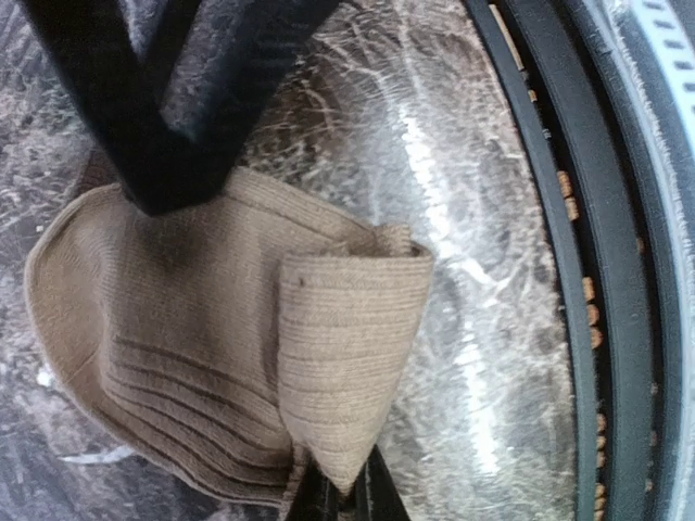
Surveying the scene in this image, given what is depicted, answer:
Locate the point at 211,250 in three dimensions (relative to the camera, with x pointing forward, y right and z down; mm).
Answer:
(92, -33, -3)

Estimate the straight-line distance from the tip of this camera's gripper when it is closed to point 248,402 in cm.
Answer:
3.0

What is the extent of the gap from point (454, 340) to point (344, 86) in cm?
8.1

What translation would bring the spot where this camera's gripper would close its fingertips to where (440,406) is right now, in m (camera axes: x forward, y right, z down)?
(0.010, 0.027, -0.010)

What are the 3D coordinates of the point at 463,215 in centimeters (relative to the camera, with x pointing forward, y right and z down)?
(10.2, 3.6, -1.3)

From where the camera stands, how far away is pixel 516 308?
0.10 meters

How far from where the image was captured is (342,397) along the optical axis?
0.07m

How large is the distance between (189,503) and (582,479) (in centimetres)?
13.8

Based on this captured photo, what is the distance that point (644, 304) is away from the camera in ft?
0.33

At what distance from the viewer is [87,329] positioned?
92mm

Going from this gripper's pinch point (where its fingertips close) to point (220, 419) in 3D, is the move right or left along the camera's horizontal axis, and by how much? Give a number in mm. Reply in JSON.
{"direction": "left", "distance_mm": 33}

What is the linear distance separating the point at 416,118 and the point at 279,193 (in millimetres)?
46

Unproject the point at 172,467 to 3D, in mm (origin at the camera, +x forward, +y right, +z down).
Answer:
(90, -48, 60)

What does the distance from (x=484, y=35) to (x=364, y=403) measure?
0.12 m

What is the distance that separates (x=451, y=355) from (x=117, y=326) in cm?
9.4

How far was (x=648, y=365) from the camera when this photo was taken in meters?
0.10

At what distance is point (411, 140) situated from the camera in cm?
10.2

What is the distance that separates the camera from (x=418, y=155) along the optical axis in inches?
4.03

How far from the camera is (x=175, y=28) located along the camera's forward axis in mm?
69

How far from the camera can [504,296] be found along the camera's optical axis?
10.2cm

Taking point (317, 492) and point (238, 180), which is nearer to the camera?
point (317, 492)

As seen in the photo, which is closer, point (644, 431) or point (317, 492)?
point (317, 492)

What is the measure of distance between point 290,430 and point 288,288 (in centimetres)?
3.2

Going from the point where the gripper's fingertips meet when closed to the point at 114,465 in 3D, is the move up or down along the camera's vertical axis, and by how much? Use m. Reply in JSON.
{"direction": "down", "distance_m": 0.018}
